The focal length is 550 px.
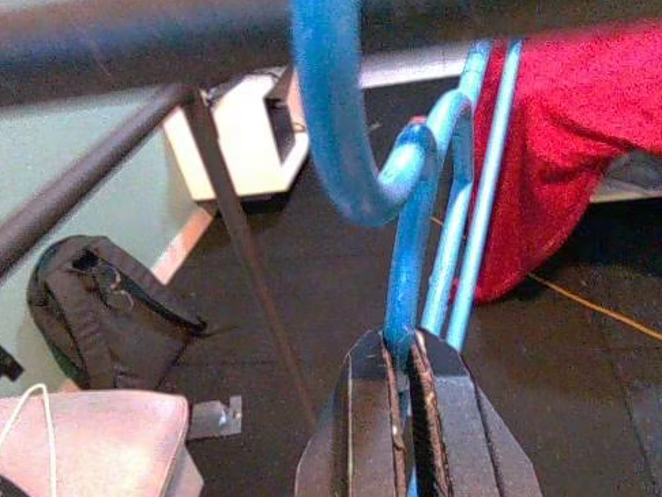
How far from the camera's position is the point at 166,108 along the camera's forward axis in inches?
15.63

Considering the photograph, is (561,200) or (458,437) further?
(561,200)

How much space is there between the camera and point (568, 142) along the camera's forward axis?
111.1cm

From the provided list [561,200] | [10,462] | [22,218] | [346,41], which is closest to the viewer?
[346,41]

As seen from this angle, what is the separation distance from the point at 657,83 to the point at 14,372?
1.359 metres

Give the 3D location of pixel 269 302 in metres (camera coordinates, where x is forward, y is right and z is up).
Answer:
(0.501, -0.056, -0.049)

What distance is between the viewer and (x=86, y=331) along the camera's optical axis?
48.20 inches

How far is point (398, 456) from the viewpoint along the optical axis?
0.239 ft

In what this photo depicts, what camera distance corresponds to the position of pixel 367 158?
0.213 ft

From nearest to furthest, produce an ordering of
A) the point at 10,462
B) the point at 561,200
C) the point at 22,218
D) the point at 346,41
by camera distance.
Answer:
the point at 346,41, the point at 22,218, the point at 10,462, the point at 561,200

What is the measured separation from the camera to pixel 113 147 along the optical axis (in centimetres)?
33.3

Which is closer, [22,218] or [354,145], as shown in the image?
[354,145]

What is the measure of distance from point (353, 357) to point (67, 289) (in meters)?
1.260

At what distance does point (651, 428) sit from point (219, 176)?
951 mm

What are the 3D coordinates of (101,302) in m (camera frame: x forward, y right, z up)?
(1.262, -0.520, -0.124)

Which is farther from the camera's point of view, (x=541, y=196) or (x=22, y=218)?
(x=541, y=196)

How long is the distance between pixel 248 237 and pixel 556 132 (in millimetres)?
878

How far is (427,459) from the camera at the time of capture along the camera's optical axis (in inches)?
2.92

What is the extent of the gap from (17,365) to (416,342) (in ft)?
3.508

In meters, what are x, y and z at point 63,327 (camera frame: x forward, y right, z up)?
(1.221, -0.587, -0.174)

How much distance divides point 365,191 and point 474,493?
0.041 m

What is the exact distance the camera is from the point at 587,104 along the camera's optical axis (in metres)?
1.132

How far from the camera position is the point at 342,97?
0.207 feet
